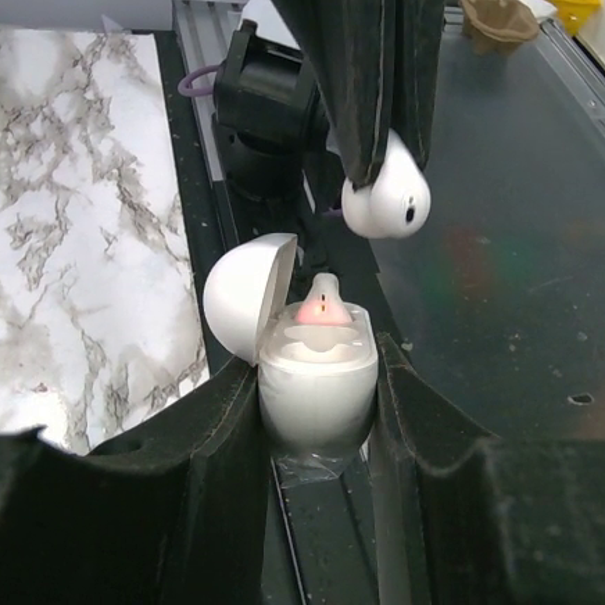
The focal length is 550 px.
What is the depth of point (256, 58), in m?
0.379
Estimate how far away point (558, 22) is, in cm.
87.5
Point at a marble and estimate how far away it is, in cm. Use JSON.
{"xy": [47, 305], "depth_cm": 38.9}
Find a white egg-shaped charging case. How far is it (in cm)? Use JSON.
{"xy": [312, 347], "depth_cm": 10.9}
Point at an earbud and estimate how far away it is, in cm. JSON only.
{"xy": [390, 208], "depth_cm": 10.7}
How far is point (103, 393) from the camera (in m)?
0.362
